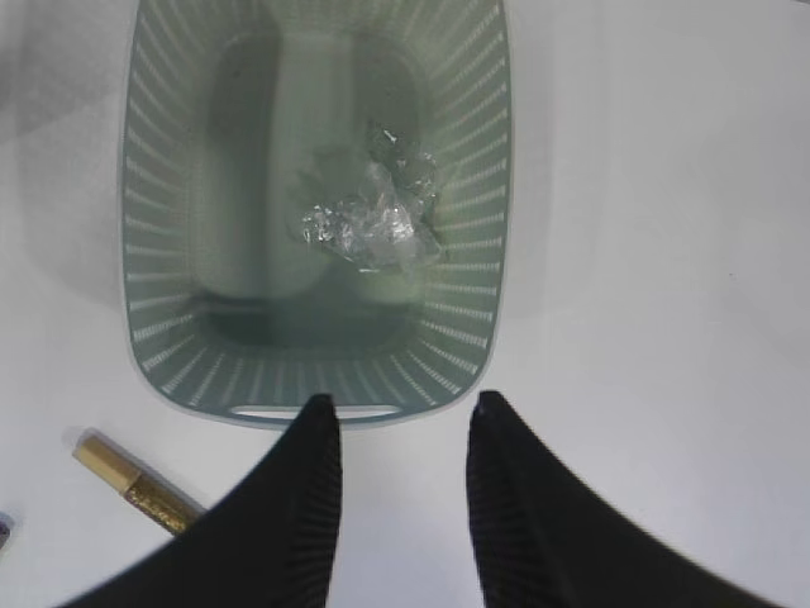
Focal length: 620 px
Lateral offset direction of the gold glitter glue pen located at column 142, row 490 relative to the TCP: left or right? left
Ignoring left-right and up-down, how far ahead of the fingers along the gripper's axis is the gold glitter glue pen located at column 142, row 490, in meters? 0.144
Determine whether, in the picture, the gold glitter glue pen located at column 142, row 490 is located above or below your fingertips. below
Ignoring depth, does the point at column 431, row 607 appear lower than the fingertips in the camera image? yes
